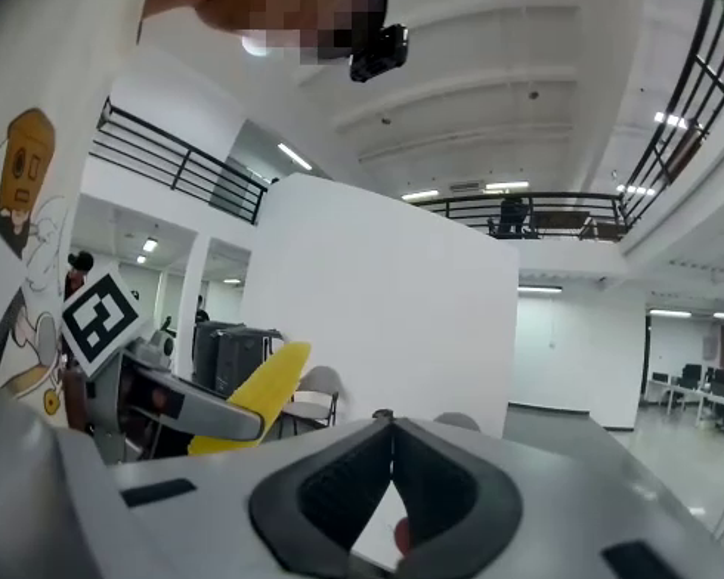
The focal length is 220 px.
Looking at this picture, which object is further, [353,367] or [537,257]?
[537,257]

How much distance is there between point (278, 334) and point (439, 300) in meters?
1.922

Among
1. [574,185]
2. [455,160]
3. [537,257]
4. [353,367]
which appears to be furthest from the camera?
[455,160]

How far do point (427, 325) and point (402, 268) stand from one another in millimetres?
611

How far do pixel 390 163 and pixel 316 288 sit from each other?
5496 mm

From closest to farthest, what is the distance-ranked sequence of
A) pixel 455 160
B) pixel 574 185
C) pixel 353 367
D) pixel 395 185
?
pixel 353 367, pixel 574 185, pixel 455 160, pixel 395 185

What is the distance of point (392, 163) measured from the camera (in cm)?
639.4

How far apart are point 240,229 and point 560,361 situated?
20.509 feet

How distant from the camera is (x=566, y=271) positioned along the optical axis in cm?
233.9

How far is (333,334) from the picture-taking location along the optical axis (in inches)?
95.72

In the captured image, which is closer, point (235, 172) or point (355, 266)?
point (355, 266)

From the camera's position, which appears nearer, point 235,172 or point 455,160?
point 235,172

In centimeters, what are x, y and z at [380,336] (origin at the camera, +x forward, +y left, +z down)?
(209.3, -17.4, 44.4)

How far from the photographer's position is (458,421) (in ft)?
3.530

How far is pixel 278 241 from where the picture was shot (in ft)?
11.461

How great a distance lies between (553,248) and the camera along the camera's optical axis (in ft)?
8.175

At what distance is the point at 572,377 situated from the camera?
2731 millimetres

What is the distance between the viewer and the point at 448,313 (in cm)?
177.7

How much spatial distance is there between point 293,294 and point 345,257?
93.6 centimetres

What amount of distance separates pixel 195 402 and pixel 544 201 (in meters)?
4.571

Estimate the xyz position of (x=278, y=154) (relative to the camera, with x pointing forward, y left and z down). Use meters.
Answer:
(5.813, 2.385, -3.816)

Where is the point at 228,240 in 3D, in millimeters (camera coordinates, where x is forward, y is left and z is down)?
(3708, 2354, -900)

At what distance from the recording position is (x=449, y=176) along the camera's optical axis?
20.466 feet
